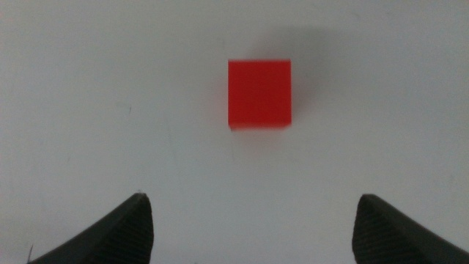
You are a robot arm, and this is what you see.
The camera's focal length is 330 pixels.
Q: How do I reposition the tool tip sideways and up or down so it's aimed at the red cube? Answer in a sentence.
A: To face the red cube head-on, the hand should translate 1.3 centimeters to the right and 2.4 centimeters up.
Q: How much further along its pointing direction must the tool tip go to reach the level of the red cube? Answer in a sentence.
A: Counting only the direction the gripper points, the red cube is ahead of the jaw tips by 15.2 centimeters.
